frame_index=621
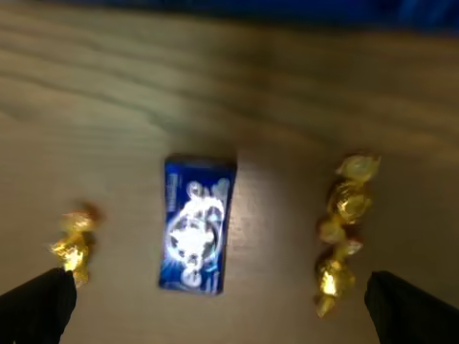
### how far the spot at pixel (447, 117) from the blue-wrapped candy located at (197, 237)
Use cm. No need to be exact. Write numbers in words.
Seventeen centimetres

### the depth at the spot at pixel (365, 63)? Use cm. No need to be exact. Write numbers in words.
Eighteen centimetres

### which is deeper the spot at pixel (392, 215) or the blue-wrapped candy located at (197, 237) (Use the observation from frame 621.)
The spot at pixel (392, 215)

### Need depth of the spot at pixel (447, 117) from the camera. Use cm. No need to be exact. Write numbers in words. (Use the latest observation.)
Nineteen centimetres

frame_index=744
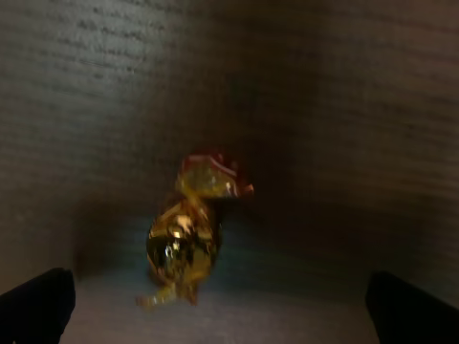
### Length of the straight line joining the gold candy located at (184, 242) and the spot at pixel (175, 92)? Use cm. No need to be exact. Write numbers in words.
Four centimetres

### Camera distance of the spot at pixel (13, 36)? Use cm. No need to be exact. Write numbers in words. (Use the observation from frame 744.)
Eight centimetres

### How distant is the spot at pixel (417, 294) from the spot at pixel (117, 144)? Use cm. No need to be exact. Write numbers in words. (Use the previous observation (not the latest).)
Seventeen centimetres

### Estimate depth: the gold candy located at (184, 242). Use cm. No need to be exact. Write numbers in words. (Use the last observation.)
Eight centimetres

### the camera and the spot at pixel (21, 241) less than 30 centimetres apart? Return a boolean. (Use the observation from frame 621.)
True

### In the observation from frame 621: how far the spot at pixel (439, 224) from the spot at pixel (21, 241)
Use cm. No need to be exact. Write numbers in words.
Twenty-eight centimetres

